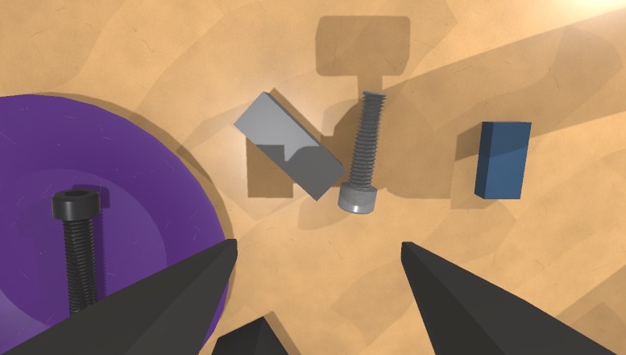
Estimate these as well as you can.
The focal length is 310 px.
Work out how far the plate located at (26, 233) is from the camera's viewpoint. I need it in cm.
22.4
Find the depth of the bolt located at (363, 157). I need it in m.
0.197
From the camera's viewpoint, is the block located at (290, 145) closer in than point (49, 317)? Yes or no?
yes
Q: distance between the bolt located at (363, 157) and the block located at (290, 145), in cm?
4.7
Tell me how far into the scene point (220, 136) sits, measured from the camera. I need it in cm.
21.3
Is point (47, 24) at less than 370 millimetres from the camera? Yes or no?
yes
